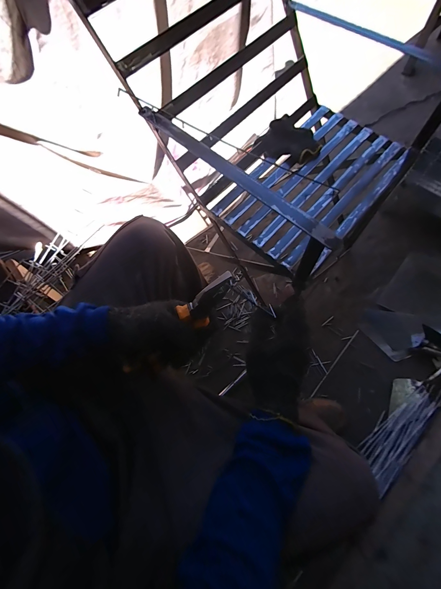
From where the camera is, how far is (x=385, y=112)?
1.205 meters

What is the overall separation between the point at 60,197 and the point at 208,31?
72.2cm

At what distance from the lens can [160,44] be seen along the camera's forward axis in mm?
446

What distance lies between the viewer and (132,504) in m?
0.334

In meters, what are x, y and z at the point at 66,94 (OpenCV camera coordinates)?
(-0.437, -0.568, 0.755)

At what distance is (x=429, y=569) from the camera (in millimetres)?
607

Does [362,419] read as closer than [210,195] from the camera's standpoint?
No

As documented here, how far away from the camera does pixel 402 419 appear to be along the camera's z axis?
31.02 inches

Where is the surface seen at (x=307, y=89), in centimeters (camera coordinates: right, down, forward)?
(21.5, -50.8, 65.7)

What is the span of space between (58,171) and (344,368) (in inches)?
44.11

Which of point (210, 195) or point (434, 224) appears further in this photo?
point (434, 224)

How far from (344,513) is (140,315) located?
35.1cm

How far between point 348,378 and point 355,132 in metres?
0.693

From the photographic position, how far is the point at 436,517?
24.70 inches

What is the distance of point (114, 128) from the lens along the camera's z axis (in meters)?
0.831

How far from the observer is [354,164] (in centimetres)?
58.9

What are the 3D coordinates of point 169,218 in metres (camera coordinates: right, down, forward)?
(-0.196, -0.292, 1.015)

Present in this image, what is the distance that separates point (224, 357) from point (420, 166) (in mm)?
930

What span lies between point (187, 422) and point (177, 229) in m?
0.825

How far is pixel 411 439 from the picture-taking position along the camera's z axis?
770 millimetres

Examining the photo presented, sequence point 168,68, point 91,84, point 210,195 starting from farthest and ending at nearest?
point 168,68 > point 91,84 > point 210,195

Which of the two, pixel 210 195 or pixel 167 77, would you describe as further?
pixel 167 77

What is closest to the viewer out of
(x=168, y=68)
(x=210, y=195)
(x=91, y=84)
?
(x=210, y=195)
